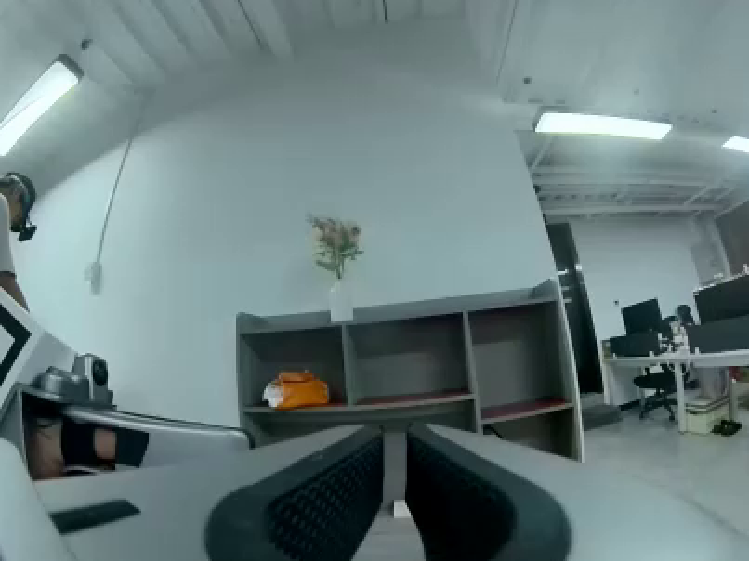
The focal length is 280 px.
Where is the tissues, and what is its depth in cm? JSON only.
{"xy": [298, 391], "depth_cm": 67.0}
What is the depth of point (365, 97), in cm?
105.3
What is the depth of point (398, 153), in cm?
96.9
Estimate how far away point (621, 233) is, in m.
3.55
